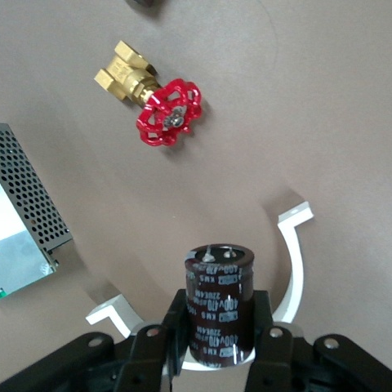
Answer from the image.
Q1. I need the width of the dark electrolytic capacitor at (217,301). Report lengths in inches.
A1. 1.1

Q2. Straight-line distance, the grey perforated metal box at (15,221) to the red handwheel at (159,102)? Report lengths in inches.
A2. 5.5

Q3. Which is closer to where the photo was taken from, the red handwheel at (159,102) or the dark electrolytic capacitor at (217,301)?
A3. dark electrolytic capacitor

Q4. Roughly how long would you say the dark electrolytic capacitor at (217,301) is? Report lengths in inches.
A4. 2.0

